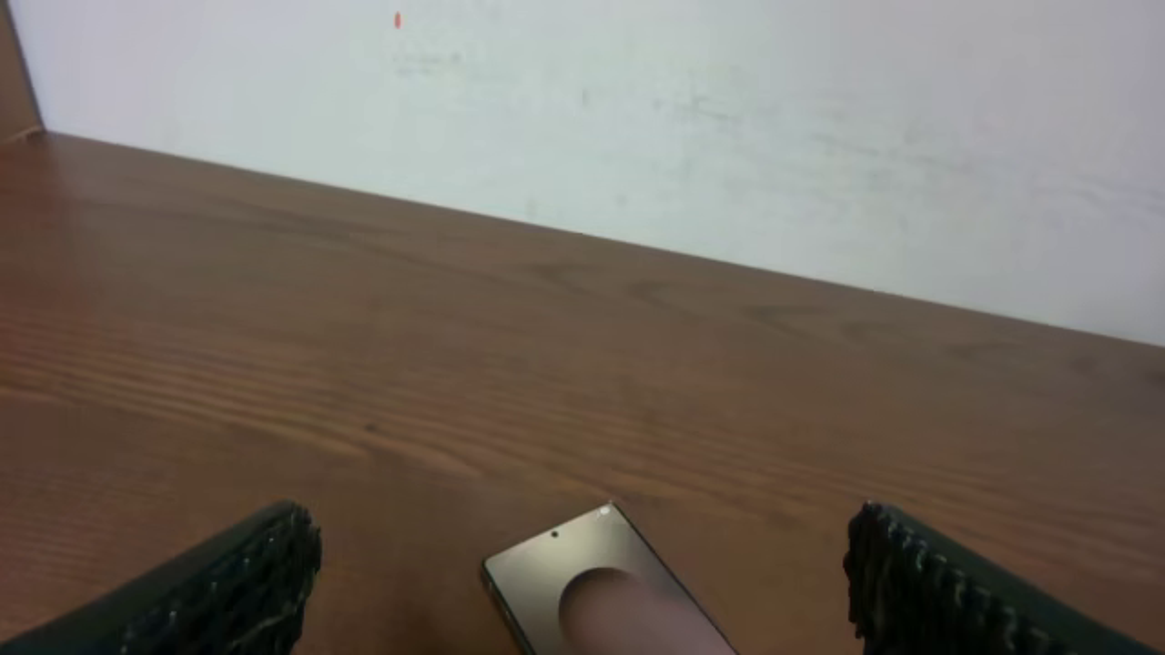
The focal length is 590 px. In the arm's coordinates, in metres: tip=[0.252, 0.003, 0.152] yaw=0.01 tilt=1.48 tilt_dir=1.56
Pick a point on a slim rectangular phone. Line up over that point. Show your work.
Slim rectangular phone: at (592, 599)
Where the gripper would land: below the image
Gap right in the image ≈ 0.033 m
Gap up in the image ≈ 0.095 m
Image right, in the arm's axes = (cos(yaw), sin(yaw)) = (cos(0.01), sin(0.01)) = (1.000, 0.010)
Image up, in the arm's axes = (-sin(yaw), cos(yaw)) = (-0.010, 1.000)
Move = gap right · image right + gap up · image up = 0.033 · (1.000, 0.010) + 0.095 · (-0.010, 1.000) = (0.032, 0.095) m
Goal = tip + move = (0.252, 0.003) + (0.032, 0.095) = (0.284, 0.098) m
Length of the move = √(0.032² + 0.095²) = 0.100 m
Lined up to begin with (within 0.02 m)? 0.100 ≥ 0.02, so no
